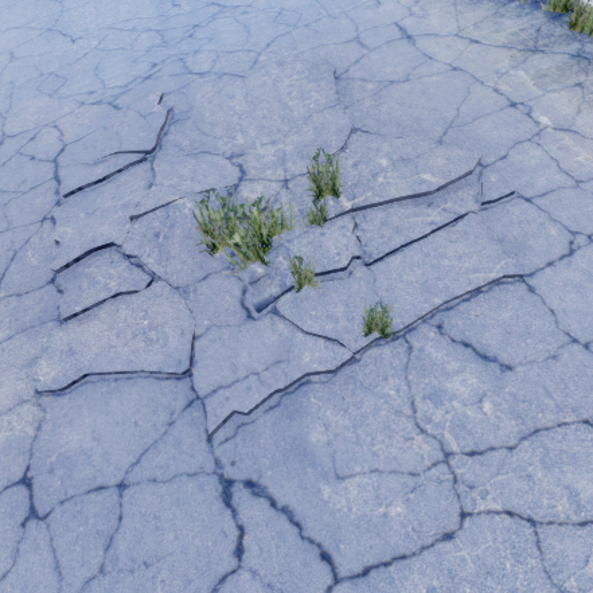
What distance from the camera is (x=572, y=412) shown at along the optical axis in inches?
92.1

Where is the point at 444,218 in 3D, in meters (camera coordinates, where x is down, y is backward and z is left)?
(-0.60, -3.34, -1.16)

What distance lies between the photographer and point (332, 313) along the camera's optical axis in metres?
2.97

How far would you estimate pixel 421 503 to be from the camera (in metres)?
2.19

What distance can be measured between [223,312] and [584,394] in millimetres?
2386

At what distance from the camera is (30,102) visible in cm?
552

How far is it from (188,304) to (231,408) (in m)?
1.00

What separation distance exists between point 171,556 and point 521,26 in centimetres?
610

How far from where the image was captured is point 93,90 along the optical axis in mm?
5481

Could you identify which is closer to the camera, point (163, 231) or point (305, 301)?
point (305, 301)

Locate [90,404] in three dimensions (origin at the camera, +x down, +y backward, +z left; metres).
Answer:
(0.72, -2.90, 1.35)

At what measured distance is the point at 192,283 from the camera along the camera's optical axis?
3.40 metres

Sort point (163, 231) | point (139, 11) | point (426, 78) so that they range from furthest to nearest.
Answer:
point (139, 11) → point (426, 78) → point (163, 231)

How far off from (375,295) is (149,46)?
16.5 feet

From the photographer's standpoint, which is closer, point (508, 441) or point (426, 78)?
point (508, 441)

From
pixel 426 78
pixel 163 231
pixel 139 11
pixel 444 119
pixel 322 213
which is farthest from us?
pixel 139 11

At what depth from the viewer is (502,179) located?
11.5 feet

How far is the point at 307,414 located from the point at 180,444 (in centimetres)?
79

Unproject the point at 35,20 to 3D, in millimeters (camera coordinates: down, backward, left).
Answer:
(-4094, -7050, 3877)

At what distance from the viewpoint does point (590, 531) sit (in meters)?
1.98

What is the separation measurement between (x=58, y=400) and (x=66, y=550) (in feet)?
3.20

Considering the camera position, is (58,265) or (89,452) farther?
(58,265)

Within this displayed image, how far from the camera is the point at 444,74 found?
4.59 m
